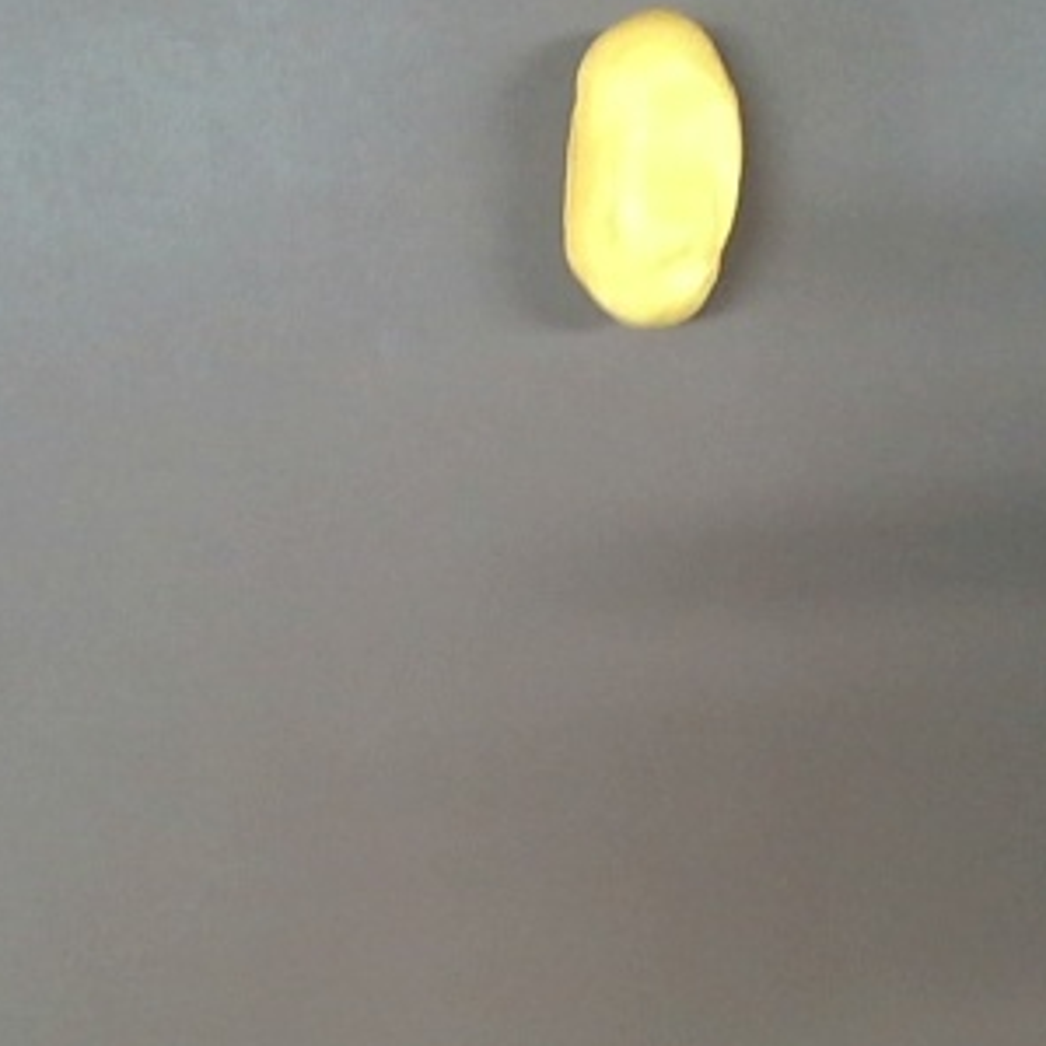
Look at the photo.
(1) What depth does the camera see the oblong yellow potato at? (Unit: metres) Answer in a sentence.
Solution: The oblong yellow potato is at a depth of 0.384 m.
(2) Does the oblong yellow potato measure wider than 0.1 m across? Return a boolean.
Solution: false
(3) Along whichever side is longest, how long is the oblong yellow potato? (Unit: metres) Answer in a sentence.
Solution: The span of the oblong yellow potato along its longest direction is 0.087 m.
